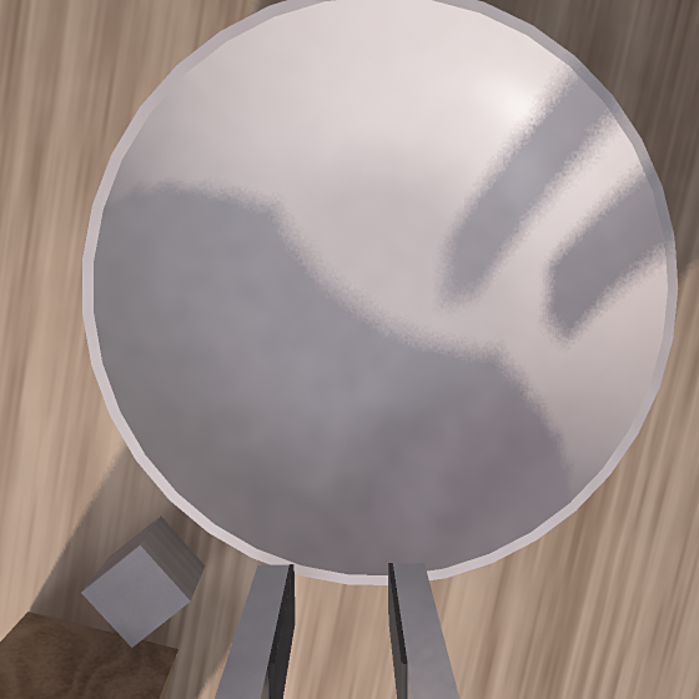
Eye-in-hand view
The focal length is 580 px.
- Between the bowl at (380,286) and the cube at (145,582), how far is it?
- 118 mm
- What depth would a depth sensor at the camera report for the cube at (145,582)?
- 178 mm
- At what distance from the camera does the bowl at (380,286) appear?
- 192 mm
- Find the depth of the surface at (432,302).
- 194 mm
